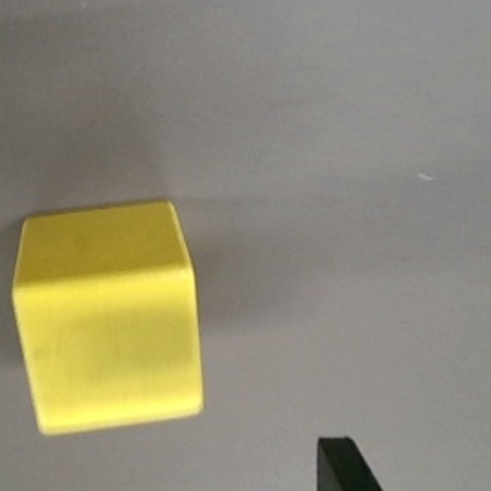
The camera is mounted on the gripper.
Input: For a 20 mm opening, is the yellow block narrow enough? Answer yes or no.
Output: no
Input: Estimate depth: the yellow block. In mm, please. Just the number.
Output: 188
